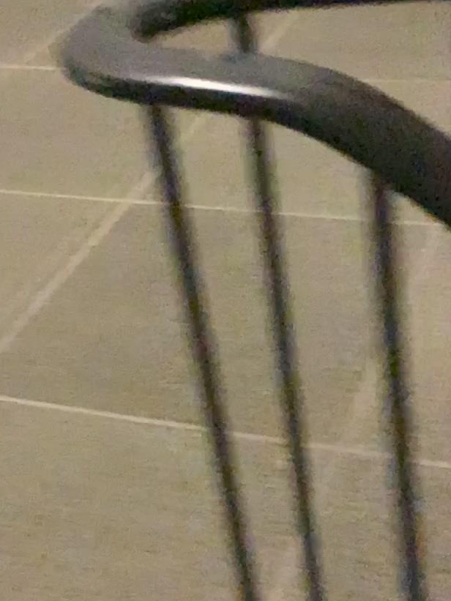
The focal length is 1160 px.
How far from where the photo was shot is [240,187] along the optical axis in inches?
95.9

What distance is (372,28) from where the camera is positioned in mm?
3136

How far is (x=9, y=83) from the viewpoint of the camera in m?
3.17

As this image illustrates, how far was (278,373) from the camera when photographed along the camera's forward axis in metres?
0.99

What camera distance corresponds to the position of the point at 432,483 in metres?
1.63

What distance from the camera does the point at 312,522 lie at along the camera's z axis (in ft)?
5.20

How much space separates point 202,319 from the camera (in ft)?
5.94

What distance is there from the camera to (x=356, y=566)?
152 cm

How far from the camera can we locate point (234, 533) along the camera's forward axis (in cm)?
135
